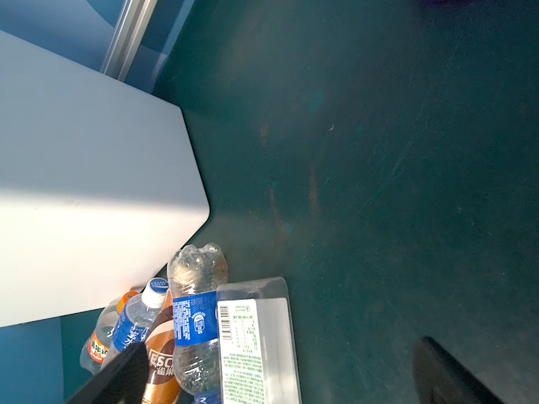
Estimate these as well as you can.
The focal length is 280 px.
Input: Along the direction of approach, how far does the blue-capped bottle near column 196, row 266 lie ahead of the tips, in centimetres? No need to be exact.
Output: 16
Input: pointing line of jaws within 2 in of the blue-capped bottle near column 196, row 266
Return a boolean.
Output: false
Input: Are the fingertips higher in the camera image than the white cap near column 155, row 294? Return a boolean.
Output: false
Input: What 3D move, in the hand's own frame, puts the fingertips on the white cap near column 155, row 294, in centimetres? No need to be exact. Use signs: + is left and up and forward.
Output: [14, -17, 20]
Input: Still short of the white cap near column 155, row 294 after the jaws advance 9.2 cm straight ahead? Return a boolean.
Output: true
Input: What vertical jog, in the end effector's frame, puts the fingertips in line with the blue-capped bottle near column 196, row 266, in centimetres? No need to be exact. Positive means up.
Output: -10
